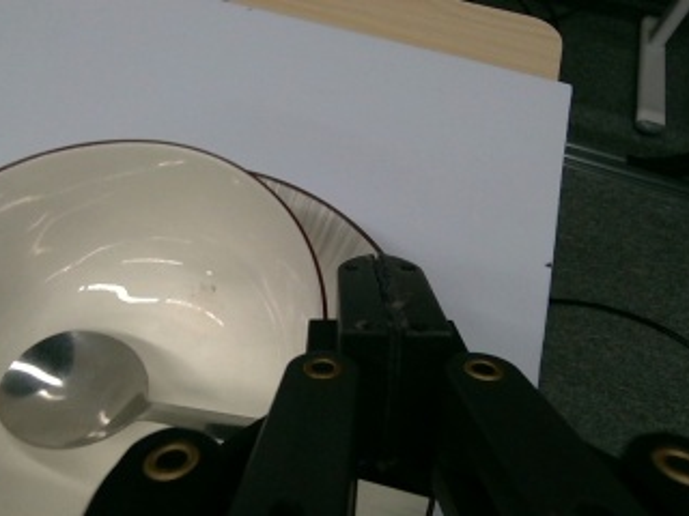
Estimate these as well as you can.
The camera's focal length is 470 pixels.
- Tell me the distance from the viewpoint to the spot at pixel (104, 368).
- approximately 151 millimeters
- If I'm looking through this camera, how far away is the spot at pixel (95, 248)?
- approximately 144 millimeters
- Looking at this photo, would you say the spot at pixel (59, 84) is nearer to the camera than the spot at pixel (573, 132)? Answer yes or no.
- yes
